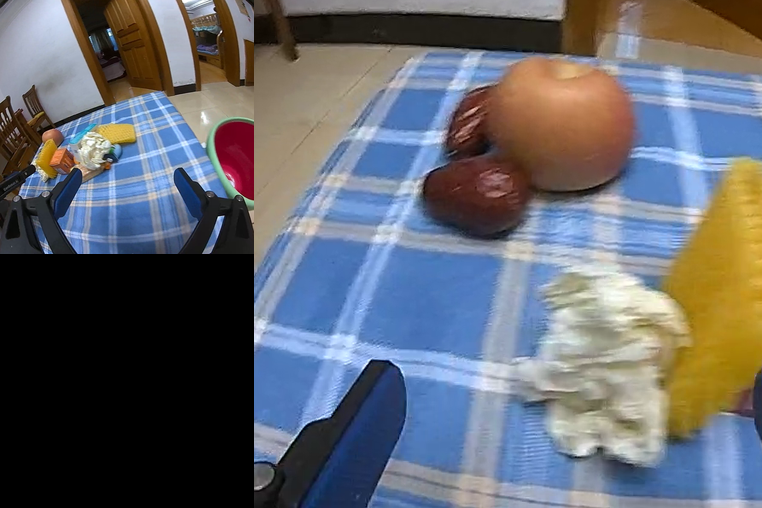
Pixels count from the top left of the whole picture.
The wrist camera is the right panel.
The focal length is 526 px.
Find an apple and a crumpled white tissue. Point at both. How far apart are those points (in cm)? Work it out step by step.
Apple: at (565, 124), depth ≈ 23.9 cm
Crumpled white tissue: at (604, 362), depth ≈ 15.7 cm
Difference across the image ≈ 9.0 cm
Depth difference = 23.9 - 15.7 = 8.2 cm
Total distance = √(difference across the image² + depth difference²) = √(9.0² + 8.2²) = 12.2 cm
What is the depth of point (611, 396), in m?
0.159
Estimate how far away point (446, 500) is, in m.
0.158
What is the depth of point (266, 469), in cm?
6.8
